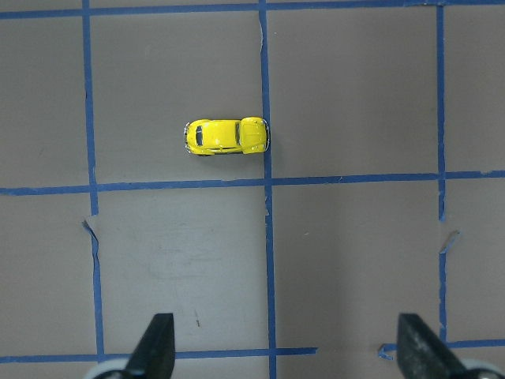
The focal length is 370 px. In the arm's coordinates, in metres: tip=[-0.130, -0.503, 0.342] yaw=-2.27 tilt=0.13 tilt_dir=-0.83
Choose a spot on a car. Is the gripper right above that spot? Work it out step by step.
Car: at (227, 137)
Going straight down, the gripper lands at: (262, 235)
Offset right in the image ≈ -0.043 m
Offset up in the image ≈ 0.130 m
Image right, in the arm's axes = (cos(yaw), sin(yaw)) = (cos(-2.27), sin(-2.27)) = (-0.644, -0.765)
Image up, in the arm's axes = (-sin(yaw), cos(yaw)) = (0.765, -0.644)
Move = offset right × image right + offset up × image up = -0.043 × (-0.644, -0.765) + 0.130 × (0.765, -0.644) = (0.127, -0.051) m
New position = tip + move = (-0.130, -0.503) + (0.127, -0.051) = (-0.003, -0.554) m
Distance to move = √(0.127² + (-0.051)²) = 0.137 m
Lined up (within 0.02 m)? 0.137 ≥ 0.02, so no
